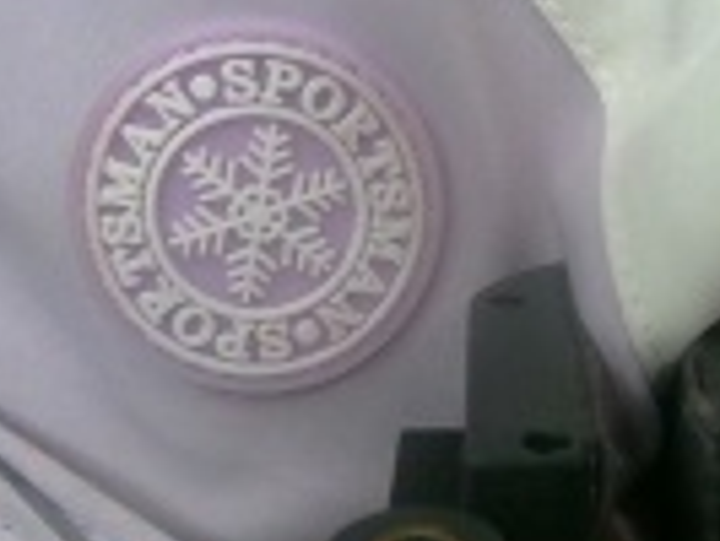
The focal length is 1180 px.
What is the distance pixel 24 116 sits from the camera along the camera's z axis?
0.309 ft

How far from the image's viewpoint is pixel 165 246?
95 mm

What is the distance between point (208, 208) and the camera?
0.094m

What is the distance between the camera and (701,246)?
0.091 meters

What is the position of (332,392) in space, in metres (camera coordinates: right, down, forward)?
(-0.002, 0.010, 0.097)

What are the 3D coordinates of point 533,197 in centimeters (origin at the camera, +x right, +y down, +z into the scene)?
(1.4, -0.6, 9.6)

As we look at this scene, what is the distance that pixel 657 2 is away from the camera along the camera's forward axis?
0.091 metres

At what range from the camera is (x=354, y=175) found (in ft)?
0.305

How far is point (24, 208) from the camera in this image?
0.096 meters

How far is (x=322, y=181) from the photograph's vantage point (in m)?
0.093

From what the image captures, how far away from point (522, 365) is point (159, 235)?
0.030 metres

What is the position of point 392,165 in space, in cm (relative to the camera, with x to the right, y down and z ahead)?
(0.3, -0.8, 9.3)

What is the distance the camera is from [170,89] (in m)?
0.092

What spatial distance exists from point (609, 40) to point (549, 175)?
1.2cm
